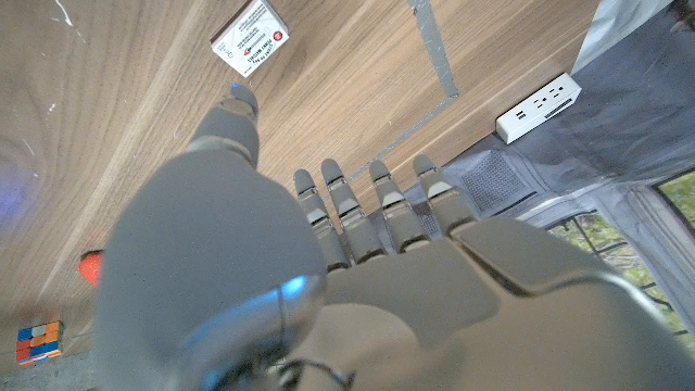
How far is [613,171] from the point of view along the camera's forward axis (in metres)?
0.453

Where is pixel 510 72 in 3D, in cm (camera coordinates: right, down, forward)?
(28.9, -20.4, 41.4)

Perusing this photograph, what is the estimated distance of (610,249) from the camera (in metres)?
0.469

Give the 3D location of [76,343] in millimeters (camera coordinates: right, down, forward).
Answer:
(-758, 373, 691)

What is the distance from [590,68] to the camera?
19.75 inches

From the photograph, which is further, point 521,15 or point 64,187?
point 521,15

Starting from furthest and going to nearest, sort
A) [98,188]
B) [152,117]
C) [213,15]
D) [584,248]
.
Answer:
1. [584,248]
2. [98,188]
3. [152,117]
4. [213,15]

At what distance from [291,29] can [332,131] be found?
152 mm

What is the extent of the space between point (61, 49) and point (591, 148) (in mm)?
761

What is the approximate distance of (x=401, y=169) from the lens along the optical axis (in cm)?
57.5

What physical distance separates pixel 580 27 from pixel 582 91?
186 millimetres

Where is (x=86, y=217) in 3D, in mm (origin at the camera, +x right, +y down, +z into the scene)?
(-324, 19, 307)

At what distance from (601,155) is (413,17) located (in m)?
0.491

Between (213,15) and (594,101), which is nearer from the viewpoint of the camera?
(213,15)

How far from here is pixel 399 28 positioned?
0.259 m

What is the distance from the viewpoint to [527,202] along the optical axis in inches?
21.74

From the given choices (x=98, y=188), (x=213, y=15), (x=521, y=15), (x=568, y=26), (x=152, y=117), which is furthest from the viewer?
(x=568, y=26)

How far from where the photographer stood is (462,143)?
23.29 inches

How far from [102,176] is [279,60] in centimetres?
22.8

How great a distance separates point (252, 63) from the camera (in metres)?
0.215

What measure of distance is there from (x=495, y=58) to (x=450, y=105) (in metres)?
0.086

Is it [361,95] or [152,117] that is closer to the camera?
[152,117]

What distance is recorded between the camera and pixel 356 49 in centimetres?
25.9
